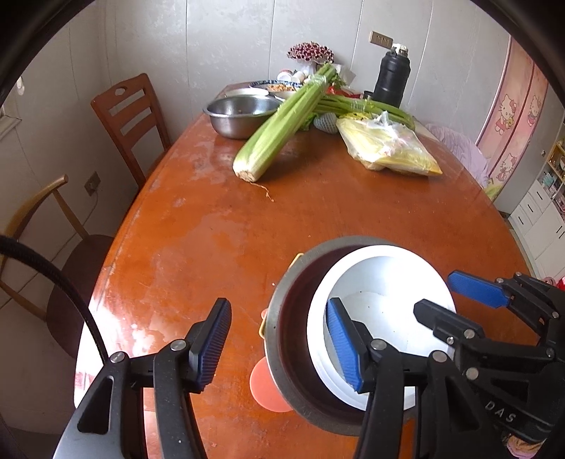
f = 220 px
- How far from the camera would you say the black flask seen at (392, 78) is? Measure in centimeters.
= 46.0
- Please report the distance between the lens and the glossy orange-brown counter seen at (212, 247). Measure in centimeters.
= 23.9
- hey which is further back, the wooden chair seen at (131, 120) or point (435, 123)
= point (435, 123)
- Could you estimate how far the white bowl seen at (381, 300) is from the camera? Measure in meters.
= 0.157
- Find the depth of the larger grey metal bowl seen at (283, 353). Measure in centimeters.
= 11.9
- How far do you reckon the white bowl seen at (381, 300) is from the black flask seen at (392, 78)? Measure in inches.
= 27.8
